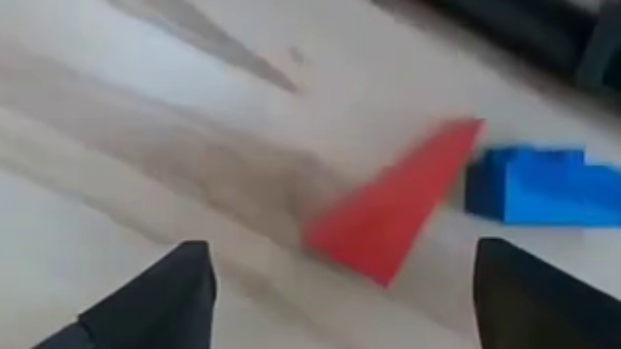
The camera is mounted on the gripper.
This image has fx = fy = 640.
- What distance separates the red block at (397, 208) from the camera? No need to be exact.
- The depth is 9 in.
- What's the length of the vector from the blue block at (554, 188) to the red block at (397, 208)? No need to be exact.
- It comes to 2 in.
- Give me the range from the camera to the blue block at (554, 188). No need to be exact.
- I'd estimate 8 in.
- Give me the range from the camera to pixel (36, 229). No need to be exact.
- 8 in or so.
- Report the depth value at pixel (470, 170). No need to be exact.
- 9 in.
